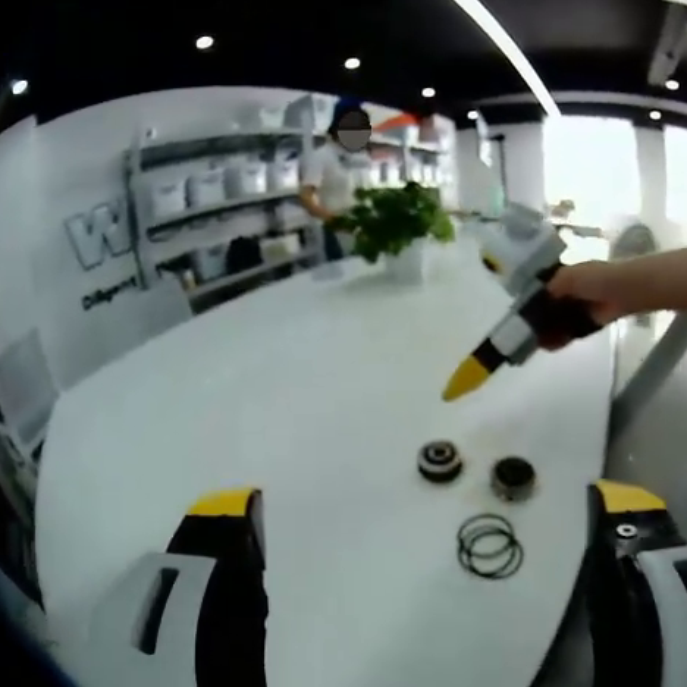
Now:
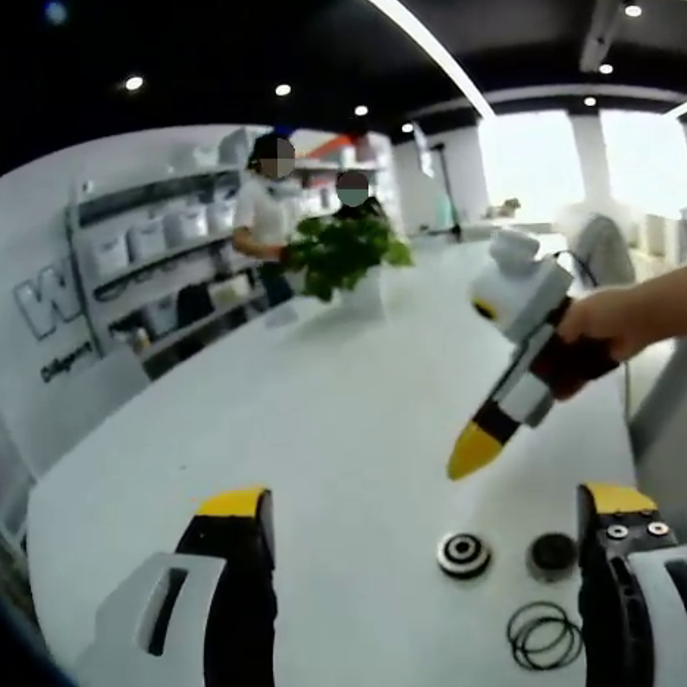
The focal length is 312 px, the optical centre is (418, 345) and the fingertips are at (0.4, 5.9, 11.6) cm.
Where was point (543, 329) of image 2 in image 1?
[534, 283]
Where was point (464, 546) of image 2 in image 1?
[441, 452]
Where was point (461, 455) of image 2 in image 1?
[456, 382]
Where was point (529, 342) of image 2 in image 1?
[522, 293]
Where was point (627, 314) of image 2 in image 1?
[612, 284]
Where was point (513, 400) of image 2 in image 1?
[502, 336]
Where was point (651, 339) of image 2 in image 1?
[633, 310]
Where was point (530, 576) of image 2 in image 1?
[492, 490]
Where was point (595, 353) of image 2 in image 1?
[579, 311]
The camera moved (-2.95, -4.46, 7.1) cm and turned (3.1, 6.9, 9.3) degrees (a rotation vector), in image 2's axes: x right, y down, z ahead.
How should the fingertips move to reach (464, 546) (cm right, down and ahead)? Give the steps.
Match in image 1: (441, 452)
Lens distortion: too large to triangulate
Estimated depth ≈ 20.5 cm
Right of the camera ≈ 3.7 cm
Down from the camera ≈ 15.7 cm
Offset = (right, down, depth) − fingertips = (3.7, 15.7, 20.5) − (0.4, 5.9, 11.6) = (3.3, 9.8, 8.9) cm
Between the fingers? no
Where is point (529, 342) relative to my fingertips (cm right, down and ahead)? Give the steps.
Match in image 1: (522, 293)
Lens distortion: small
Without the rotation = (522, 293) rotated by (-3.1, -6.9, -9.3) degrees = (473, 299)
Shift in x = 473 − 529 = -56 px
Pixels from centre = 473 − 418 = 55 px
Depth = (focal length × move right − pixels from centre × move ahead) / shift = (312 × (-2.95) − 55 × 7.1) / (-56) = (-920.4 − 390.5) / (-56) = -1310.9 / (-56) = 23.4 cm
Right of the camera ≈ 8.7 cm
Down from the camera ≈ -0.2 cm
Offset = (right, down, depth) − fingertips = (8.7, -0.2, 23.4) − (0.4, 5.9, 11.6) = (8.3, -6.1, 11.8) cm
Between the fingers? no
